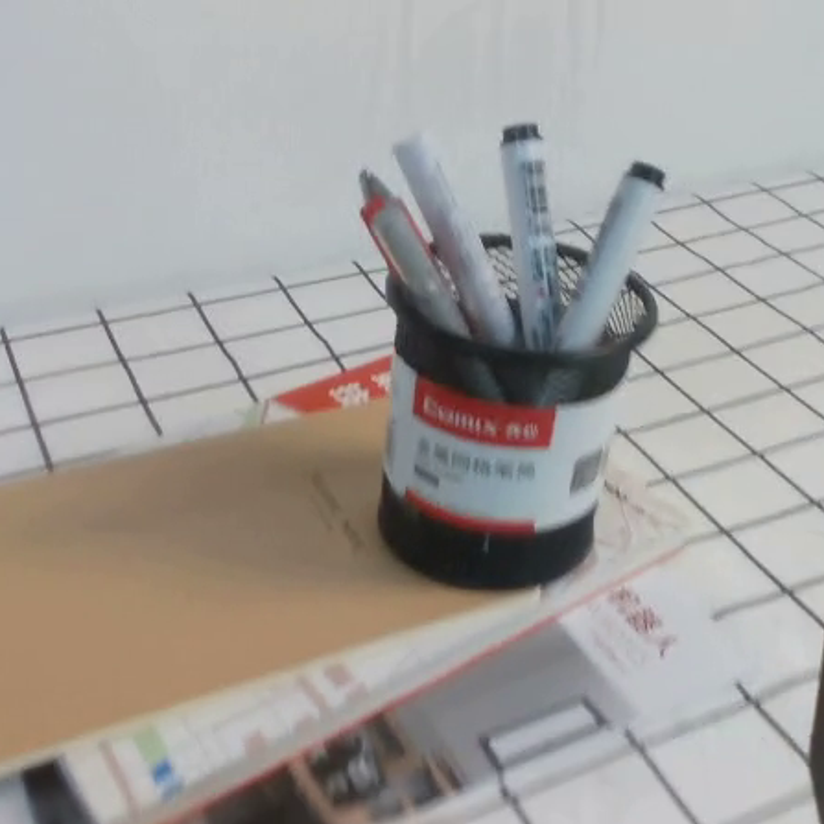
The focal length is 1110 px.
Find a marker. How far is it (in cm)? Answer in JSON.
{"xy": [522, 148], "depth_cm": 33.3}
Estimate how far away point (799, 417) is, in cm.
51.3
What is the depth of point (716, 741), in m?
0.360
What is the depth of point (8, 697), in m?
0.328
